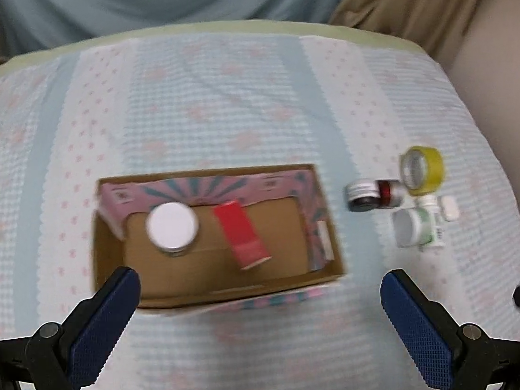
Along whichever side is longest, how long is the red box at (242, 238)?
11 cm
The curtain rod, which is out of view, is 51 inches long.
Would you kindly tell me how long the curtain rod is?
51 inches
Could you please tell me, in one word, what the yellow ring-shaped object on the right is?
Tape
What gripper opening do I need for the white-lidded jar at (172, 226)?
8 cm
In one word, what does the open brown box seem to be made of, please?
Cardboard
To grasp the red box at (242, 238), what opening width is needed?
5 cm
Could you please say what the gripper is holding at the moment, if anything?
Nothing, it's empty
